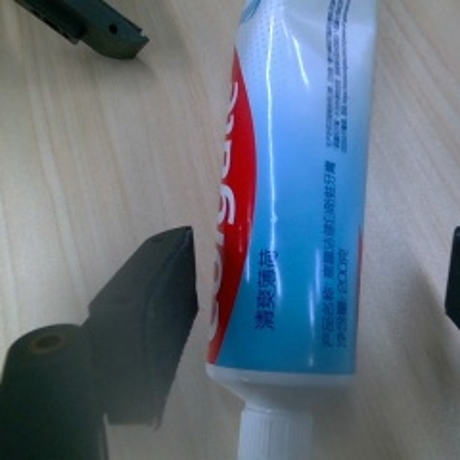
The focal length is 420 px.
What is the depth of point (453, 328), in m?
0.123
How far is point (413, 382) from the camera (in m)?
0.121
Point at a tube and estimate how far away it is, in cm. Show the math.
Pixel: (301, 192)
Opposite edges: (218, 224), (361, 233)
Size in the image = √((361 - 218)² + (233 - 224)²) = 143 px
Real size ≈ 3.6 cm
Distance = focal length × real size / size in the image = 420 × 3.6 / 143 = 10.6 cm
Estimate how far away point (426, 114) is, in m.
0.142
